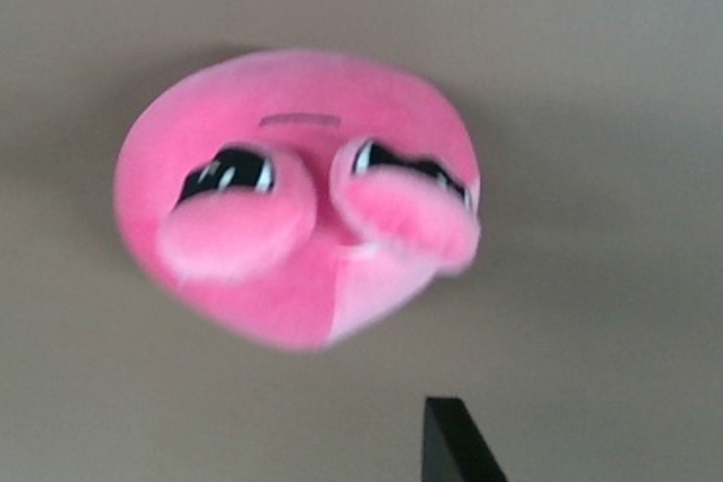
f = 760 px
> how far away is the toy near [296, 195] from the camera in this shot
Answer in metres. Tell me briefly.
0.267 m from the camera.
> Does the ray from the fingers go within 0.025 m of the toy near [296, 195]? Yes or no?
No
